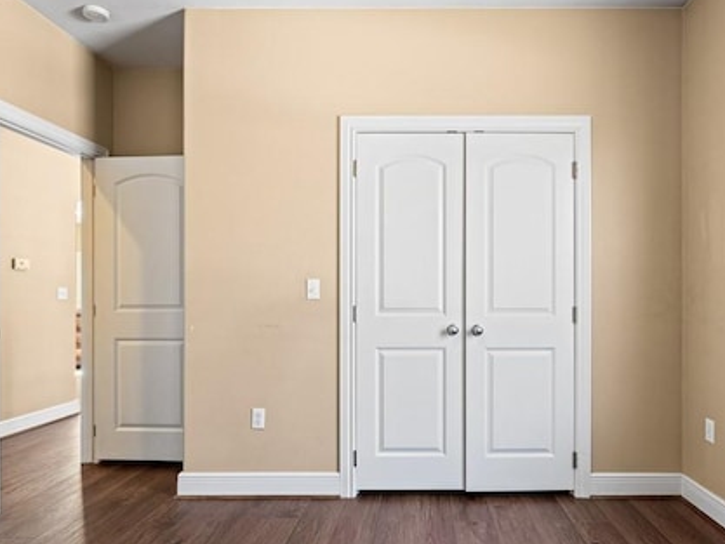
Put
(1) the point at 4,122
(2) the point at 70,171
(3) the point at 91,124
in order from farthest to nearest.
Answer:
(2) the point at 70,171
(3) the point at 91,124
(1) the point at 4,122

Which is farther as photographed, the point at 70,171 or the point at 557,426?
the point at 70,171

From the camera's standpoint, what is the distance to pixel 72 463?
3.94m

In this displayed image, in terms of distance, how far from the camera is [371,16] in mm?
3346

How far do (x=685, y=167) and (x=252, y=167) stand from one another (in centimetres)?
245

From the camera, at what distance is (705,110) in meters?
3.01

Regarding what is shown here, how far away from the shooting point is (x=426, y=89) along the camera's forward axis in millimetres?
3325

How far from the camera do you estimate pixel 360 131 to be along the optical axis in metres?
3.31

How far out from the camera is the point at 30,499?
3199mm

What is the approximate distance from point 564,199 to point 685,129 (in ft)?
2.54

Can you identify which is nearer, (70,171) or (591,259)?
(591,259)

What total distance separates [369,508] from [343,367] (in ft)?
2.55

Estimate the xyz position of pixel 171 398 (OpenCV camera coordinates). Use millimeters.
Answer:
(-1300, 869, 3861)

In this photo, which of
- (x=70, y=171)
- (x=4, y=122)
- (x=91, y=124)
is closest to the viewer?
(x=4, y=122)

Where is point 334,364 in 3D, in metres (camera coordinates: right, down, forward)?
(-0.16, 0.53, 3.25)

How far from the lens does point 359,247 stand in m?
3.28

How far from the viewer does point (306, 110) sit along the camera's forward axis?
131 inches

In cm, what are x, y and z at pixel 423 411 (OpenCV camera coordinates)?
(35, 80, 323)

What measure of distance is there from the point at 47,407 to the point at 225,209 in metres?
3.19

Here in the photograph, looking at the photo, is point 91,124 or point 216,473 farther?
point 91,124

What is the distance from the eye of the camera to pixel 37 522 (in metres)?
2.87

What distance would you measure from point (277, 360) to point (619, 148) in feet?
7.57

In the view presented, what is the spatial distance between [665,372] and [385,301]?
1653mm
